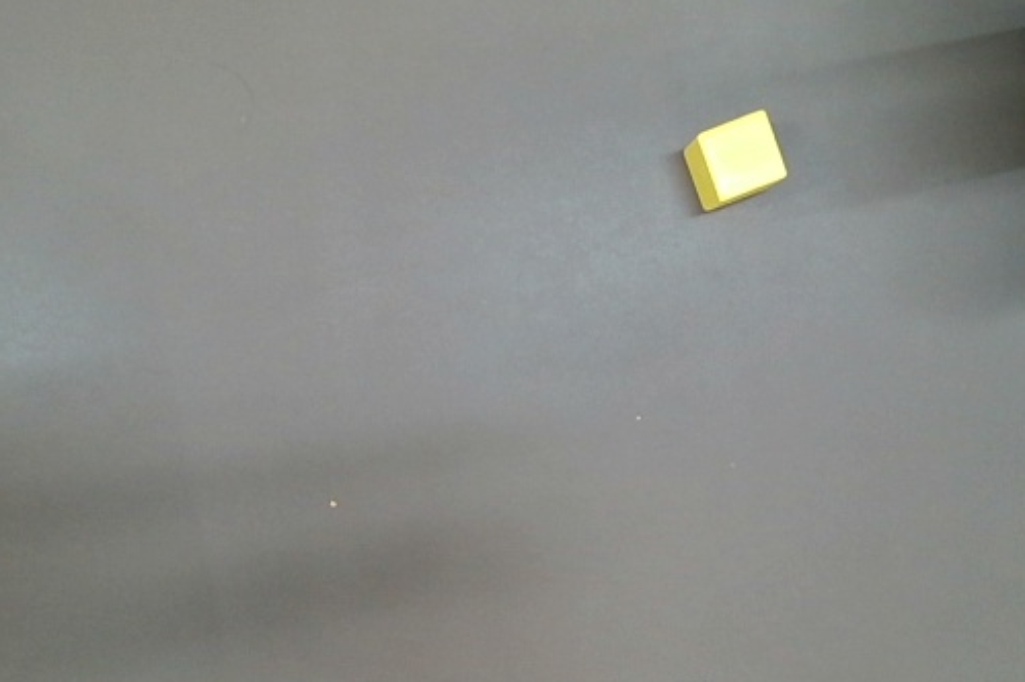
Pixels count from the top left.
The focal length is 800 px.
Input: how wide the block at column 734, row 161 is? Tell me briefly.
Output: Somewhere near 6.3 centimeters.
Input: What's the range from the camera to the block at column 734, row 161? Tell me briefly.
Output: About 54.4 centimeters from the camera.
